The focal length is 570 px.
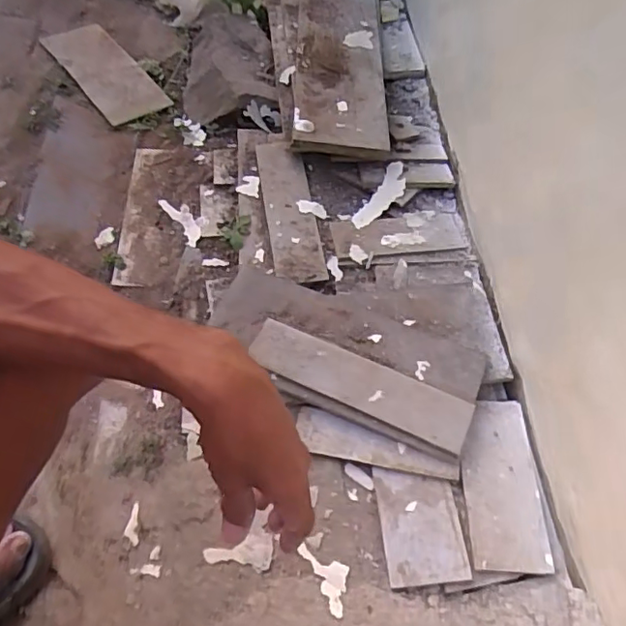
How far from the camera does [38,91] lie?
1.080 metres

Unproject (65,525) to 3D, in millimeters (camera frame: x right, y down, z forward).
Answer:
(-275, 235, 648)

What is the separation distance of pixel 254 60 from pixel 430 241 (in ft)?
1.778

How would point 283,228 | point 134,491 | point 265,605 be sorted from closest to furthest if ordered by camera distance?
point 265,605, point 134,491, point 283,228

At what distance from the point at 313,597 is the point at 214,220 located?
22.10 inches

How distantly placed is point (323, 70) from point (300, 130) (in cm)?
17.4

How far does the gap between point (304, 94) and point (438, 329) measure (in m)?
0.480

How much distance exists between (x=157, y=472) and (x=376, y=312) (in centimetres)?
34.8

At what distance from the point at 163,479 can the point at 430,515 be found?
0.313 m

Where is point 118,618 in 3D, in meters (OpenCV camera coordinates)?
(-0.204, 0.318, 0.617)

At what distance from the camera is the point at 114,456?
70.8cm

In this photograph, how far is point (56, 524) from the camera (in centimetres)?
64.3

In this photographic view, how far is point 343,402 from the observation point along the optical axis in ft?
2.318

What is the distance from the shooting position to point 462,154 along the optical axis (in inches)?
36.50

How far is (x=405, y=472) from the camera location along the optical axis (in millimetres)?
687

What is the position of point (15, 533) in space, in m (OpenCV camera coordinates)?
(-0.317, 0.234, 0.621)

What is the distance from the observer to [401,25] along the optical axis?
45.97 inches

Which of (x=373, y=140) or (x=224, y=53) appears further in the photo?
(x=224, y=53)

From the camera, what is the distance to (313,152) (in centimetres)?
92.8

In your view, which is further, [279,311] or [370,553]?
[279,311]

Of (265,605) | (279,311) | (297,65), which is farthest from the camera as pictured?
(297,65)

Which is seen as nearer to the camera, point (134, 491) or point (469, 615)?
point (469, 615)

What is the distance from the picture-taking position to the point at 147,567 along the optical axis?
640 millimetres
